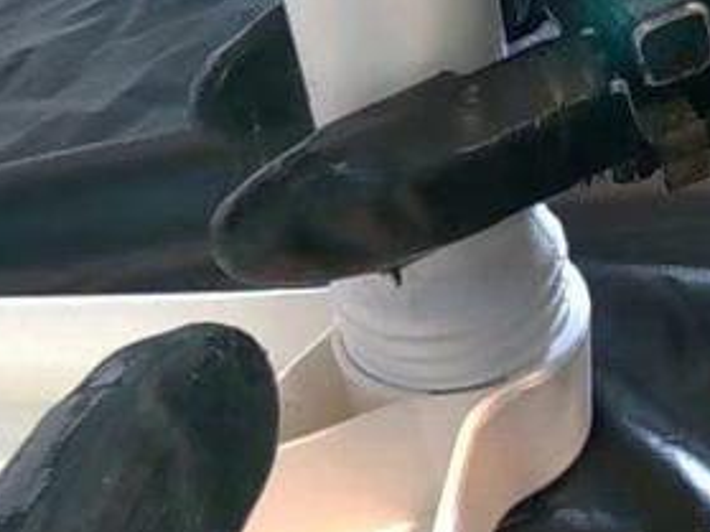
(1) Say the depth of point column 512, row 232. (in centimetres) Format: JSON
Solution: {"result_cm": 19.3}
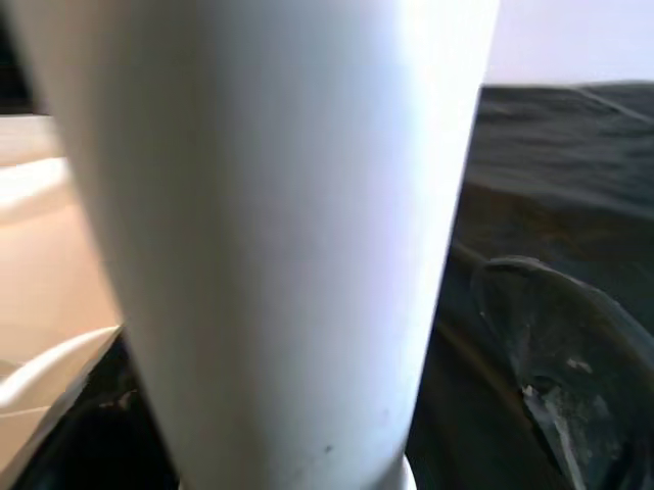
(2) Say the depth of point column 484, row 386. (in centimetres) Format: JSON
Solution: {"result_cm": 7.8}
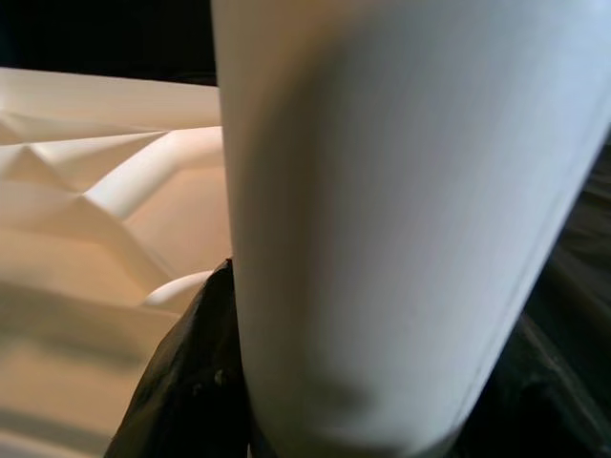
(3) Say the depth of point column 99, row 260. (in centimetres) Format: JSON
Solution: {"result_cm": 18.7}
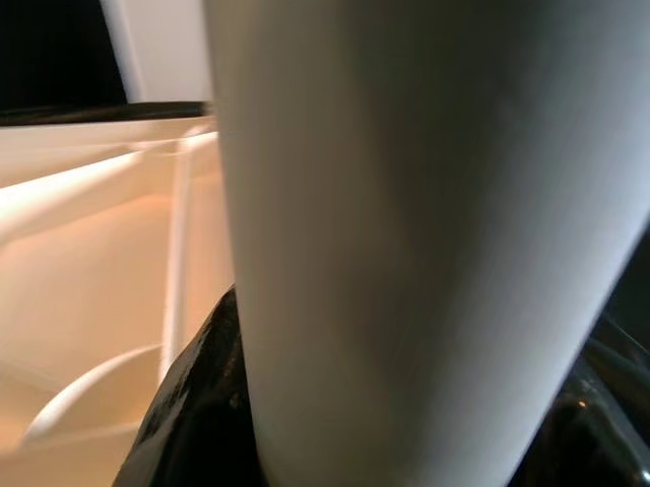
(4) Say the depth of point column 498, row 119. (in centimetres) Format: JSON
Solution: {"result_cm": 4.5}
